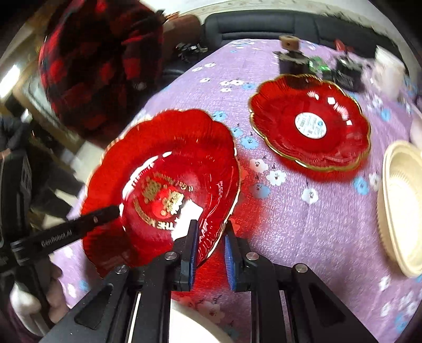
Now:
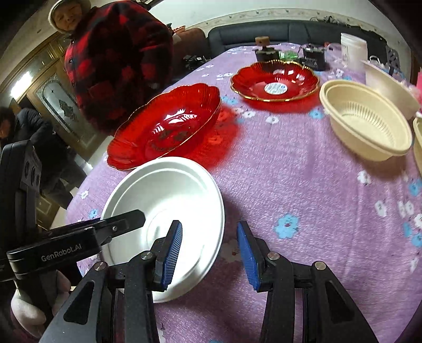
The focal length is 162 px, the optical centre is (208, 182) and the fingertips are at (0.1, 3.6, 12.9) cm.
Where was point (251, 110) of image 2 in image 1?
[279, 168]
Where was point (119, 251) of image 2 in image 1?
out of view
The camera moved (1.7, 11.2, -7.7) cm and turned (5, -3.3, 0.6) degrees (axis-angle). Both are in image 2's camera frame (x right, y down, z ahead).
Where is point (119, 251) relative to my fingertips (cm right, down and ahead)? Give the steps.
Same point in image 1: out of view, so can't triangulate
Depth by eye ≈ 13.0 cm
Right of the camera ≈ -8.7 cm
Down from the camera ≈ 6.7 cm
Offset = (right, down, depth) - fingertips = (-8.7, 6.7, 13.0) - (0.1, 3.6, 12.9) = (-8.8, 3.1, 0.1) cm
Would closing now pinch that exact spot? no
